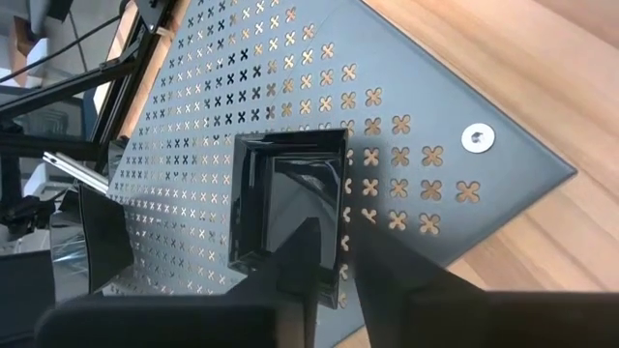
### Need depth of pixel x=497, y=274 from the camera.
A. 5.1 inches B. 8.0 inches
B. 8.0 inches

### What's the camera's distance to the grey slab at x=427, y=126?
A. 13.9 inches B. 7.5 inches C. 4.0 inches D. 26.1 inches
C. 4.0 inches

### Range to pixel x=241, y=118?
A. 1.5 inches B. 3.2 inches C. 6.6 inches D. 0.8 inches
C. 6.6 inches

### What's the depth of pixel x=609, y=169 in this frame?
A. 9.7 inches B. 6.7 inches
B. 6.7 inches

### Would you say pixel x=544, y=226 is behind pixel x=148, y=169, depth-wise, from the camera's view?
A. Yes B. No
B. No

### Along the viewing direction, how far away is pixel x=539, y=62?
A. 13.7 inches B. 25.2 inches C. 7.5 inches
C. 7.5 inches

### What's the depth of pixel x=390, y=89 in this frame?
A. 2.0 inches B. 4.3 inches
B. 4.3 inches

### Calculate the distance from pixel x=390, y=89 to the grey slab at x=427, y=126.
0.8 inches

